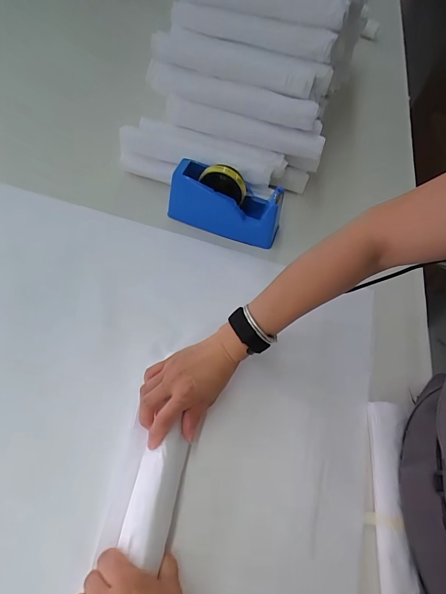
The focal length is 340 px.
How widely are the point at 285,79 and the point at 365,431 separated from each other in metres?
0.515

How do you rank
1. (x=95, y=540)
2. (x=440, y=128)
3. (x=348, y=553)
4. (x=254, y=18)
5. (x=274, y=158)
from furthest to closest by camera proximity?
(x=440, y=128)
(x=274, y=158)
(x=254, y=18)
(x=95, y=540)
(x=348, y=553)

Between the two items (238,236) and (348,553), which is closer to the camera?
(348,553)

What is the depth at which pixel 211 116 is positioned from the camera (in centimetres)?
57.2

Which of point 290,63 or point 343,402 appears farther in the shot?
point 290,63

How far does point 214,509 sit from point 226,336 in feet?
0.628

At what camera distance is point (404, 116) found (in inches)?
50.11

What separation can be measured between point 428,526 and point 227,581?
0.675ft

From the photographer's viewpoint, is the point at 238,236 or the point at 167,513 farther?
the point at 238,236

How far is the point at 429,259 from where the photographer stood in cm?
31.3

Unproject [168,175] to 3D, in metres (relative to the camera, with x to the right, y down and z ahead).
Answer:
(-0.098, -0.219, 0.613)

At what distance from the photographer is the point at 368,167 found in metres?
1.384

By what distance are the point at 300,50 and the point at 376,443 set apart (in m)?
0.561

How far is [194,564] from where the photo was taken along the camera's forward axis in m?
0.352

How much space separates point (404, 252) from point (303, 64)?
36.3cm

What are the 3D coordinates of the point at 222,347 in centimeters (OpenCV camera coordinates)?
(0.0, 6.0, 40.9)

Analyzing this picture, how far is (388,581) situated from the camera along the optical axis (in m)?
0.358

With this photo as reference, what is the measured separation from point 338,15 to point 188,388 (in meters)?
0.557

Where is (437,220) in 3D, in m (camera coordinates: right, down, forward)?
(0.182, -0.066, 0.290)

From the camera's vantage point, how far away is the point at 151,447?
0.386 m

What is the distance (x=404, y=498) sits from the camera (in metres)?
0.366

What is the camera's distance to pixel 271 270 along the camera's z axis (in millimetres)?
571

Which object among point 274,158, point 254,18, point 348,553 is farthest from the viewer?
point 274,158
